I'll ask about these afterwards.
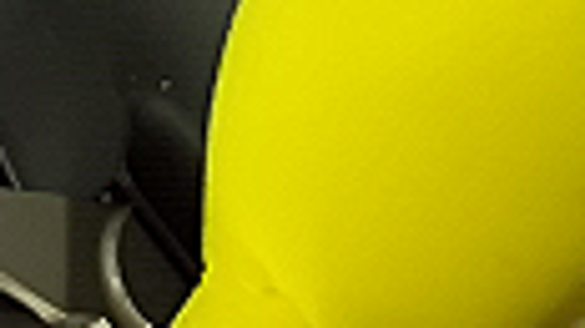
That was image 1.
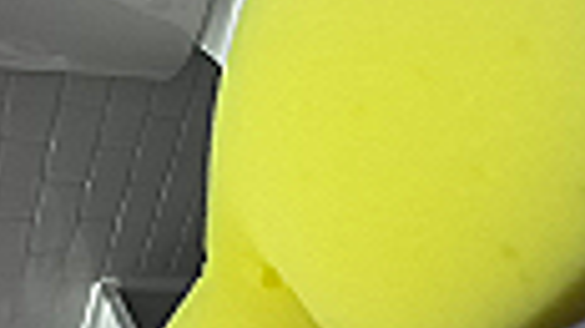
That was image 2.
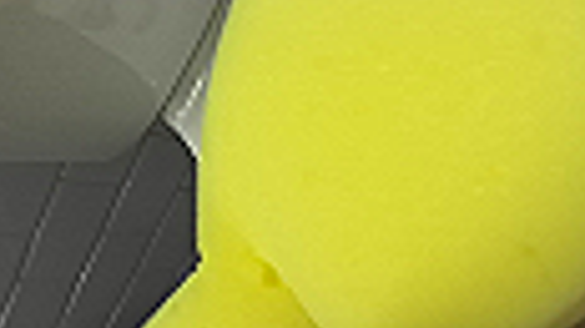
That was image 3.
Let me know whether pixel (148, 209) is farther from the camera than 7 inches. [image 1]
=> yep
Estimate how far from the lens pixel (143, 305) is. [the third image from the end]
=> 11.4 inches
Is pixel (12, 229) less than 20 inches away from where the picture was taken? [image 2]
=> nope
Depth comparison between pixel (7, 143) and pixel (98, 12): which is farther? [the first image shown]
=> pixel (7, 143)
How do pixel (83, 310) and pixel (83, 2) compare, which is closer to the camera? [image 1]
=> pixel (83, 310)
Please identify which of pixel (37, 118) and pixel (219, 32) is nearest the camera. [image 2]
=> pixel (219, 32)
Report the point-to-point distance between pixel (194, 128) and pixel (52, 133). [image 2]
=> 10.7 inches
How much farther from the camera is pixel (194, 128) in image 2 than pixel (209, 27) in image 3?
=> 26.6 inches
